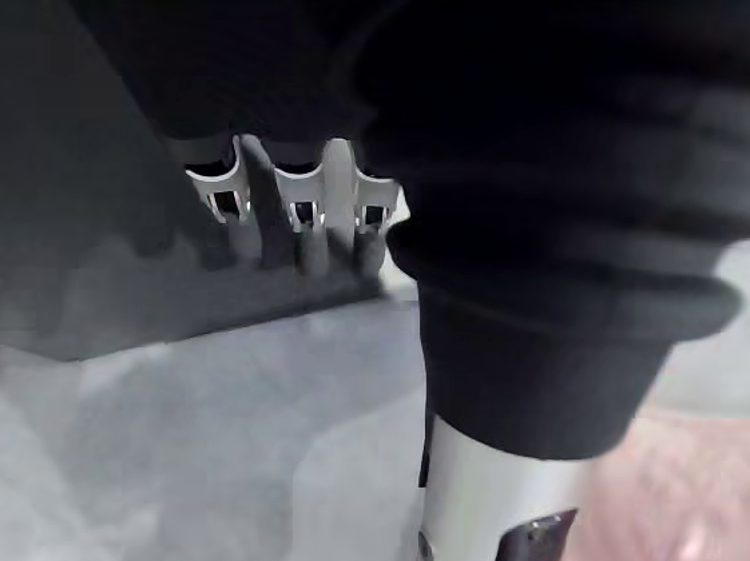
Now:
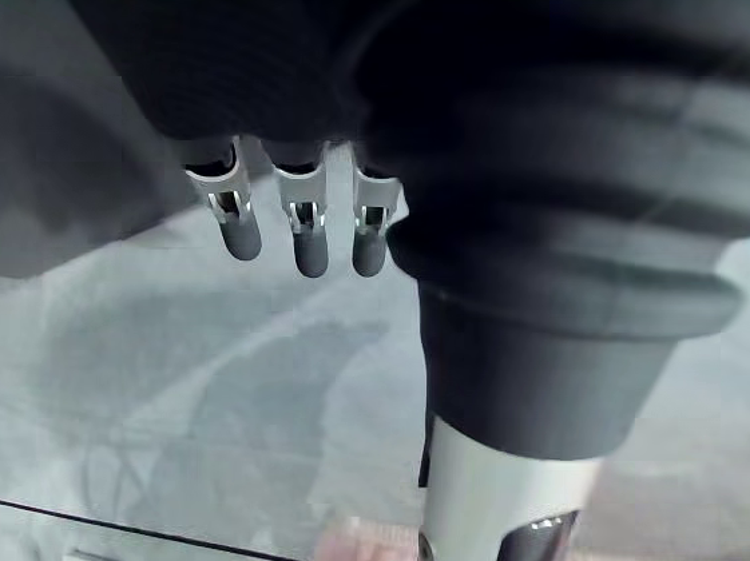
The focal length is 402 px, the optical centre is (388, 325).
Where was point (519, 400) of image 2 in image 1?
on the gripper
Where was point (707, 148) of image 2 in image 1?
on the gripper
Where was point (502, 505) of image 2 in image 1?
on the gripper
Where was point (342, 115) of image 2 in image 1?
on the gripper
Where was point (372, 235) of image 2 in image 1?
on the gripper
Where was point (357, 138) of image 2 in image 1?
on the gripper
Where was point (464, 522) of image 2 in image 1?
on the gripper
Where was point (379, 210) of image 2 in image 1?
on the gripper
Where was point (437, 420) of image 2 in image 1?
on the gripper
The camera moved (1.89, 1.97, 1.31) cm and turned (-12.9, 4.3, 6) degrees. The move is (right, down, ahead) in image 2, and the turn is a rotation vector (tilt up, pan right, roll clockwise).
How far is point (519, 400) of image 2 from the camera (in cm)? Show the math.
Match in image 1: it moves with the camera, so can't triangulate
Depth by eye: about 6.1 cm
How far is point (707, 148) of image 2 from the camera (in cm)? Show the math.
Match in image 1: it moves with the camera, so can't triangulate
Depth by eye: about 4.8 cm
